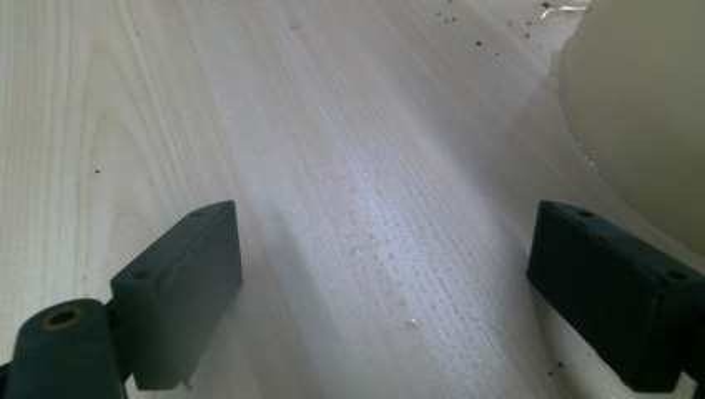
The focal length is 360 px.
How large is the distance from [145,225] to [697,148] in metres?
0.152

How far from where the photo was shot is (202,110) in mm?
134

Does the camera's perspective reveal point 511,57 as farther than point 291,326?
Yes

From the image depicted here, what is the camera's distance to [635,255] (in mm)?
63

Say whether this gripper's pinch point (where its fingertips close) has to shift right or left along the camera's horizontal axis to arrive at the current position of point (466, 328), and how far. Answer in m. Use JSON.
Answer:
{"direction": "right", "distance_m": 0.022}

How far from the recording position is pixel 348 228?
0.110m

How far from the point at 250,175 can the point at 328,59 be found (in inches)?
2.37

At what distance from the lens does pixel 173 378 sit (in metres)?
0.061

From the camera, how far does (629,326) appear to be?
6.2cm

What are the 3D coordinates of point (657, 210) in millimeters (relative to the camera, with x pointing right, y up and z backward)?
(90, -3, -106)

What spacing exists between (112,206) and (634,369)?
0.138 m

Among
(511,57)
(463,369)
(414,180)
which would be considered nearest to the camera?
(463,369)

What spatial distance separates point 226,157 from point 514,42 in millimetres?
124

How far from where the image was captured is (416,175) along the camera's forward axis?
0.389ft

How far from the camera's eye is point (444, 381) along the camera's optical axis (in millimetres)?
90

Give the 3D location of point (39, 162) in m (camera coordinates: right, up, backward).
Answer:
(-0.108, 0.013, -0.123)

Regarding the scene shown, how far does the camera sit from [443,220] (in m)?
0.111

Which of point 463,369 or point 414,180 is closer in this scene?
point 463,369

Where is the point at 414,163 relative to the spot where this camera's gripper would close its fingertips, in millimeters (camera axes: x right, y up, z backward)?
(12, 18, -8)

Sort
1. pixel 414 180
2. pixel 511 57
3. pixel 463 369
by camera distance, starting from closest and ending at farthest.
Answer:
pixel 463 369, pixel 414 180, pixel 511 57

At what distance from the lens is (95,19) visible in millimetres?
161

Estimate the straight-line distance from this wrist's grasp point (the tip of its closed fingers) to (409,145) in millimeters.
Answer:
30

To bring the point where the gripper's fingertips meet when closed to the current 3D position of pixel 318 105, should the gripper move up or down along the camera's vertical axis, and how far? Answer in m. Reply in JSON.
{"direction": "up", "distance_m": 0.041}

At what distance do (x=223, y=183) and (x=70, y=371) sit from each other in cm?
7.7

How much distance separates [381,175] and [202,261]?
0.214 feet

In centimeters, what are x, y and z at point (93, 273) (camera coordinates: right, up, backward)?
(-7.5, -2.2, -10.4)
